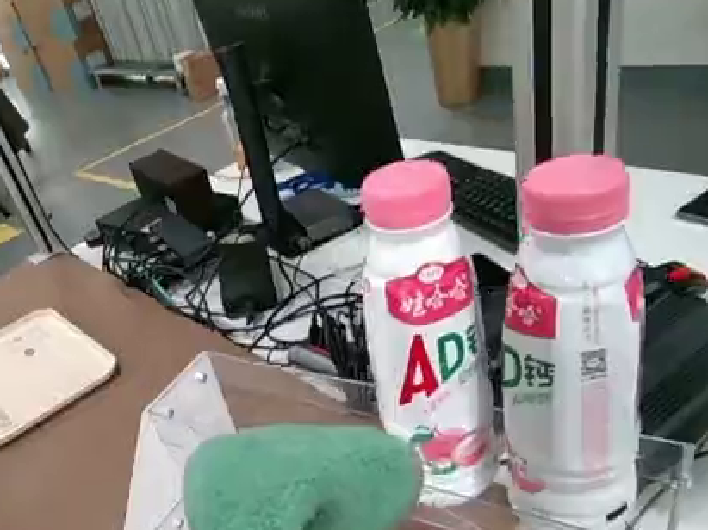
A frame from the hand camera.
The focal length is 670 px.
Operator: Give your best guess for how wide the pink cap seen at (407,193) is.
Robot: 3.9 centimeters
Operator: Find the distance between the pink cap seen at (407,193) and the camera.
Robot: 29.3 centimeters
